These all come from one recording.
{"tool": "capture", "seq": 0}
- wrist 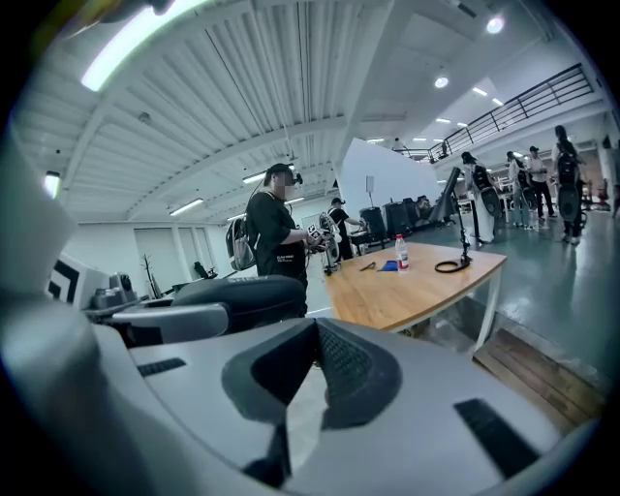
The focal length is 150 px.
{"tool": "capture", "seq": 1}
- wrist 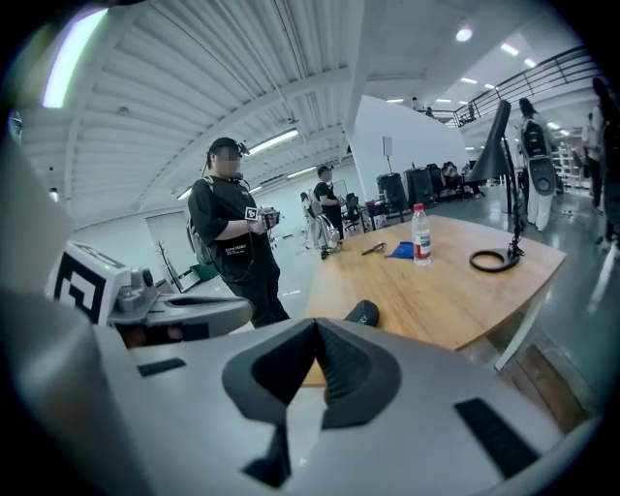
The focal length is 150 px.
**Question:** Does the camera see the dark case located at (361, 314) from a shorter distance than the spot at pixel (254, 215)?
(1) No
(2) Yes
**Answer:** 2

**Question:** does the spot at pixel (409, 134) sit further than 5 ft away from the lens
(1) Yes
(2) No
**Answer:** 1

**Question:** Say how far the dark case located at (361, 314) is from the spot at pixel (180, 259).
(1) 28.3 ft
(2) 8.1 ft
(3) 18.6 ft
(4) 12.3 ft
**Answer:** 3

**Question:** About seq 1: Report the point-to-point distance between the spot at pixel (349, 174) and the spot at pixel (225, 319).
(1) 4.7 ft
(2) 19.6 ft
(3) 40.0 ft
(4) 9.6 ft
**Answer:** 2

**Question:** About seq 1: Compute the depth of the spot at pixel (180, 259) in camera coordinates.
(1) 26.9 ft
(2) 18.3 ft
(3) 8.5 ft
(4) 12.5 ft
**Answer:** 4

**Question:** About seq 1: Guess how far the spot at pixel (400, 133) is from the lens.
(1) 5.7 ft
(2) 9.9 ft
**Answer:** 2

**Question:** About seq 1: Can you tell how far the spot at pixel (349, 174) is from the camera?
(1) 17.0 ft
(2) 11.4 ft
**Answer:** 1

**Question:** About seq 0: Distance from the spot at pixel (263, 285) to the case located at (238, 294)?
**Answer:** 0.1 ft.

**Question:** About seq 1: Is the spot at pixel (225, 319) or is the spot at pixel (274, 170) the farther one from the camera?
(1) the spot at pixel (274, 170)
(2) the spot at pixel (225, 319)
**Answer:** 1

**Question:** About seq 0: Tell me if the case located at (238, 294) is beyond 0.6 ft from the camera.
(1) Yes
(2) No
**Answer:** 2

